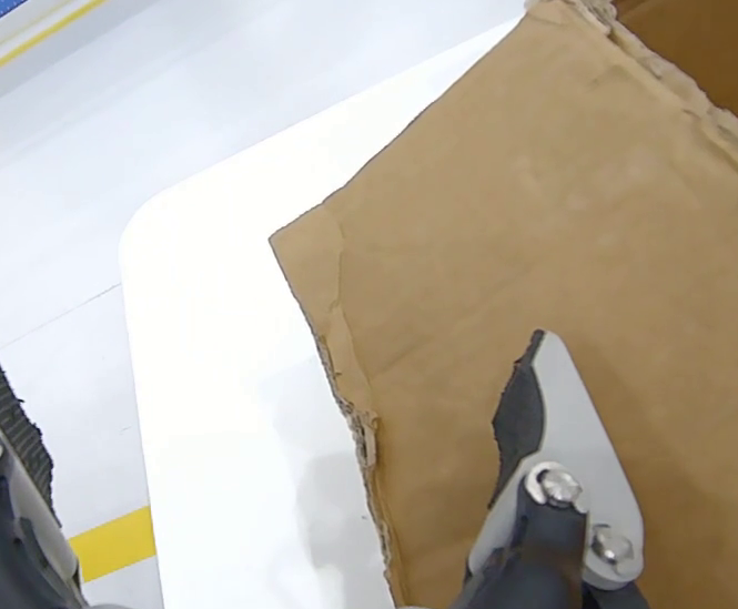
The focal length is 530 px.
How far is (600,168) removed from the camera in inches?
5.45

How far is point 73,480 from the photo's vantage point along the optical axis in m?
1.039

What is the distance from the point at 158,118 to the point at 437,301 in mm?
1747

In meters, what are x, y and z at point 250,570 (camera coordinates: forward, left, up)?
(0.246, 0.055, -0.128)

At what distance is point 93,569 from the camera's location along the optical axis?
0.932 m

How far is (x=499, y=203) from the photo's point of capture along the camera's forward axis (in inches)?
5.94

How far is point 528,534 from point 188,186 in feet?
1.252

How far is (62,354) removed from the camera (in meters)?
1.223

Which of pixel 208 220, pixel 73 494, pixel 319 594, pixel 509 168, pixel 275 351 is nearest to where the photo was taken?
pixel 509 168

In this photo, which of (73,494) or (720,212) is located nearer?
(720,212)

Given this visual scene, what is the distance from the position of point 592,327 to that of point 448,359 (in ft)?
0.112

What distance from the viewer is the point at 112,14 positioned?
2094 mm

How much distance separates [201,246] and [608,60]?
282 mm

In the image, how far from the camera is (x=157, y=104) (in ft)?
5.485

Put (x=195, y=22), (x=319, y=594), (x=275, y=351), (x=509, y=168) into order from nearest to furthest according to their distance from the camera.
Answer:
(x=509, y=168) → (x=319, y=594) → (x=275, y=351) → (x=195, y=22)

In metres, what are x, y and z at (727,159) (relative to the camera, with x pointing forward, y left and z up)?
(0.123, -0.074, 0.030)

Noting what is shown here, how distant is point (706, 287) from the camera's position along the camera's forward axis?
119 millimetres

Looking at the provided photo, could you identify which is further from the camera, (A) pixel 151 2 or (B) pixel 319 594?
(A) pixel 151 2

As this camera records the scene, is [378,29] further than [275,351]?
Yes

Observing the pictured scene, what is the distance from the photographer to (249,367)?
30.5cm

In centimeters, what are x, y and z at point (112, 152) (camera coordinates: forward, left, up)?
(159.6, 82.0, 49.7)

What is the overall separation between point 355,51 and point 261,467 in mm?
1530

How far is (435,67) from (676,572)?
38.1cm
